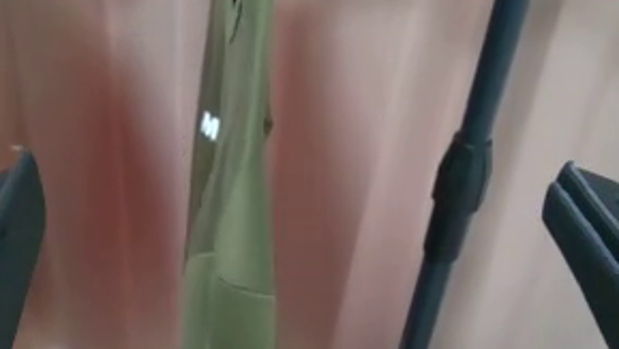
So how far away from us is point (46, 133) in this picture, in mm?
~789 millimeters

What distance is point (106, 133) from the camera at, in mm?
~790 millimeters

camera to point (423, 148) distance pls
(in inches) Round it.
~32 inches

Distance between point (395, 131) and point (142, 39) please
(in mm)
~296 millimeters

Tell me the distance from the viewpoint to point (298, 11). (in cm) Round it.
~72 centimeters

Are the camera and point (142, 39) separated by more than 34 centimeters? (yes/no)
Yes

